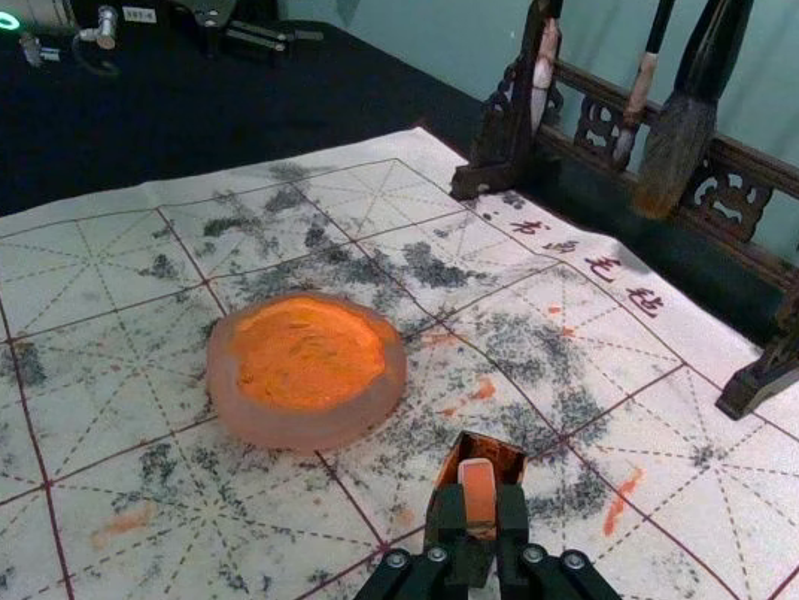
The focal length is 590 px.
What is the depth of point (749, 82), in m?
0.411
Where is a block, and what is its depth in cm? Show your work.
Pixel: (479, 496)
Edge pixels: (476, 458), (476, 536)
Span in pixels = 536 - 458 = 78 px
Physical span ≈ 2.0 cm
Distance from the camera = focal length × physical span / span in pixels = 590 × 2.0 / 78 = 15.1 cm
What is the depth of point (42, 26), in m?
0.350
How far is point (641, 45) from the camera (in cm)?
46.9
